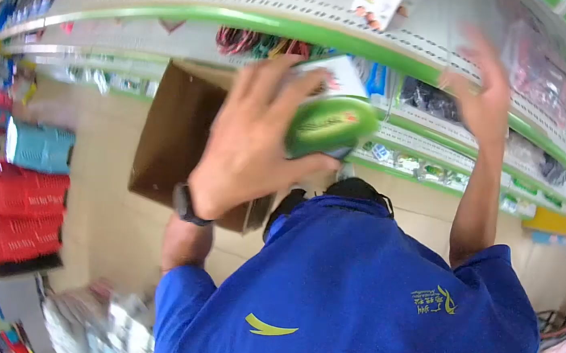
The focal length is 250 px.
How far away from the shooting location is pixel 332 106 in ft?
0.762

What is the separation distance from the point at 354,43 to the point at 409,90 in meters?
0.342

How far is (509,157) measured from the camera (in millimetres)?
664

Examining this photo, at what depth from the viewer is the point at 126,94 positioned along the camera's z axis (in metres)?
1.696

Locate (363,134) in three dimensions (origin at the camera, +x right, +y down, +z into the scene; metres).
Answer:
(0.081, -0.042, 0.240)

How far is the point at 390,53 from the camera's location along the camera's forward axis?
0.365 metres

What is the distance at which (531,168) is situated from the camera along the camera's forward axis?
2.035ft

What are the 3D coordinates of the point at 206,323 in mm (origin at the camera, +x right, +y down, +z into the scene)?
(-86, 158, 225)

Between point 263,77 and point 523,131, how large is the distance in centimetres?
54.7

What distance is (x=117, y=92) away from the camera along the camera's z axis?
170.3 cm

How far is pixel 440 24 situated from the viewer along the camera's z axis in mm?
333

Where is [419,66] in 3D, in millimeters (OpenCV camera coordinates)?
(242, -198, 365)

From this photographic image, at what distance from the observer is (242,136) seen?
21.2 centimetres

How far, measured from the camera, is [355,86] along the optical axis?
0.242m

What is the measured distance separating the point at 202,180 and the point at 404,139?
1.039m
